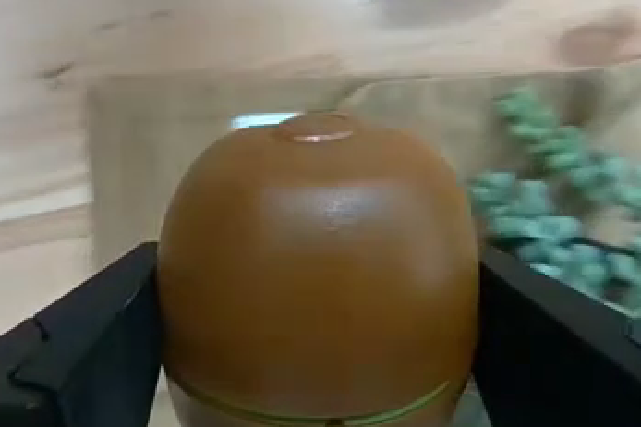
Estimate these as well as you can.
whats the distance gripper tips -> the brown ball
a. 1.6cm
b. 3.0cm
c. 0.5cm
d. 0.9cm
b
